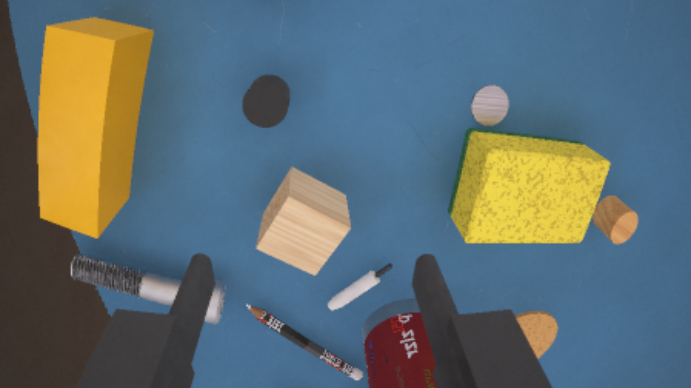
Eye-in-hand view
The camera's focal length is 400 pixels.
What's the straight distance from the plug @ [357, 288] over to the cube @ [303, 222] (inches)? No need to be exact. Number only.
3
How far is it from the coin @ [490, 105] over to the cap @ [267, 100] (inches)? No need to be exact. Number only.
5
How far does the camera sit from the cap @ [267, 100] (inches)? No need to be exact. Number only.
8
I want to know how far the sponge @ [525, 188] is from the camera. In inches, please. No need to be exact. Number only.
8
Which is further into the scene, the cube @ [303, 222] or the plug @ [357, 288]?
plug
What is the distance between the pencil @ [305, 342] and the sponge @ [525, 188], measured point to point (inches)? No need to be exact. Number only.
8
